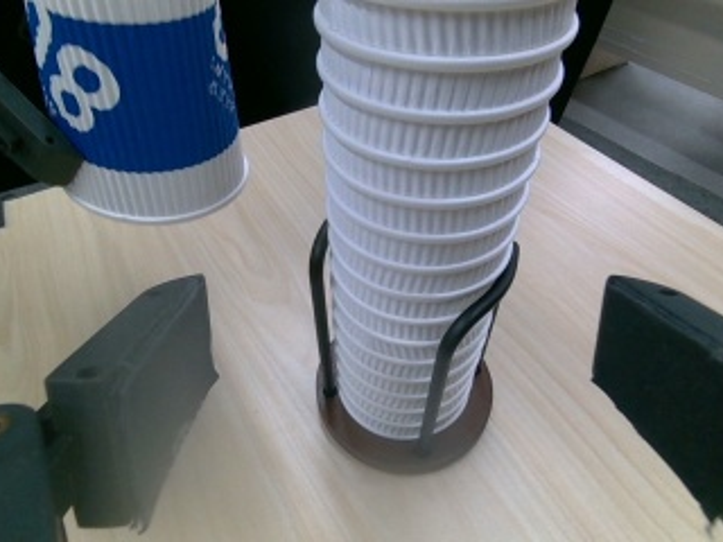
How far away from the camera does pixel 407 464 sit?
0.869ft

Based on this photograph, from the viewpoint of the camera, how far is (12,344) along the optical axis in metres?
0.335

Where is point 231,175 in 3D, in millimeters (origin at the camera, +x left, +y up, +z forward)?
(54, 40, 204)

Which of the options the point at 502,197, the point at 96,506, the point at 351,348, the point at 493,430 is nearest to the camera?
the point at 96,506

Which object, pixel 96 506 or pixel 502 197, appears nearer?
pixel 96 506

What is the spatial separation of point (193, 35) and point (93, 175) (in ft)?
0.214

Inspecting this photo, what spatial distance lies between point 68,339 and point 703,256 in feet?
1.574

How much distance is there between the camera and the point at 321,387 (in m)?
0.299

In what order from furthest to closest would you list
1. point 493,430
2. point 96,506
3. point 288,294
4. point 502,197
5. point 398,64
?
point 288,294
point 493,430
point 502,197
point 398,64
point 96,506

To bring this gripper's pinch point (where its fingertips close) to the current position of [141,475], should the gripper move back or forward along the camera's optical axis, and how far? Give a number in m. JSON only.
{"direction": "back", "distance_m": 0.044}

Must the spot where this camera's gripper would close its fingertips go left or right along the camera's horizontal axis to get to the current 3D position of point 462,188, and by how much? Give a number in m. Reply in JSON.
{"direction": "right", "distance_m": 0.023}

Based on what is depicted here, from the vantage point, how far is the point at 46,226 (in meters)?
0.416

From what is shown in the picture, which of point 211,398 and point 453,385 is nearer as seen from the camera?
point 453,385

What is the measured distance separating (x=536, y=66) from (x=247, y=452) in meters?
0.247

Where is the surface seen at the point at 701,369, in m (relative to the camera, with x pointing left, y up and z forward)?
(-0.050, -0.014, 0.072)

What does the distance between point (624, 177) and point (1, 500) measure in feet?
1.664

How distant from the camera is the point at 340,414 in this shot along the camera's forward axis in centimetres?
28.5

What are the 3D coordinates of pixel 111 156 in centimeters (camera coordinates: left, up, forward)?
(9.0, 4.1, 17.6)

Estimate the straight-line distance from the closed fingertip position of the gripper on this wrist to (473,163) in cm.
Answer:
5.7

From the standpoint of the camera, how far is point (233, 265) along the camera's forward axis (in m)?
0.383

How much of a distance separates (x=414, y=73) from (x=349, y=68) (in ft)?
0.069

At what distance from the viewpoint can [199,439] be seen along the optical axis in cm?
28.8

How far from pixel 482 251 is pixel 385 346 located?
6.5 centimetres

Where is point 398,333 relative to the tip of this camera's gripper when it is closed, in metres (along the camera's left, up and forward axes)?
(-0.007, -0.020, 0.093)

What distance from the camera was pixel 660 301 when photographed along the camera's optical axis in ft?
0.272

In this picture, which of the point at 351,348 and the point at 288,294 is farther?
the point at 288,294

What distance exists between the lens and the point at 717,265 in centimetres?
38.0
